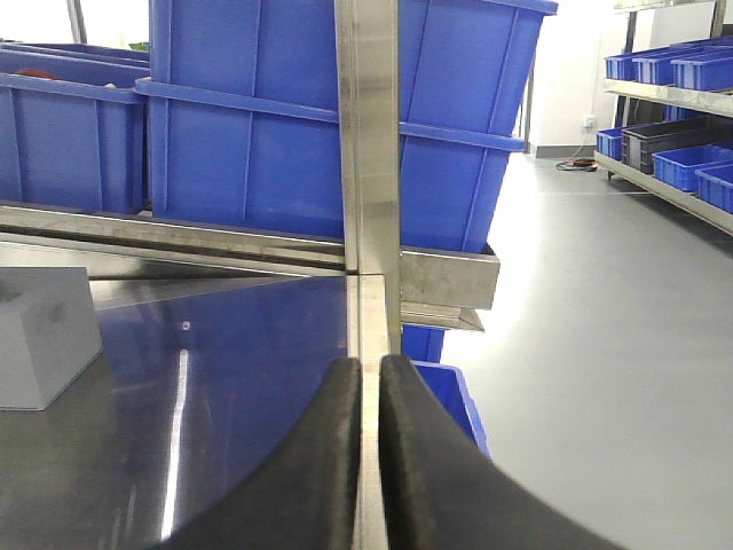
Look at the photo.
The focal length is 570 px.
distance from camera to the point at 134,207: 2.5 ft.
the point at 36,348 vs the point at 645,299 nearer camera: The point at 36,348.
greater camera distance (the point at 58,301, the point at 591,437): The point at 591,437.
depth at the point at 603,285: 8.4 ft.
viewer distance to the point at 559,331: 7.0 ft.
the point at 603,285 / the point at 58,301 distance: 8.2 ft.
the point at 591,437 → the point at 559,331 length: 2.1 ft.
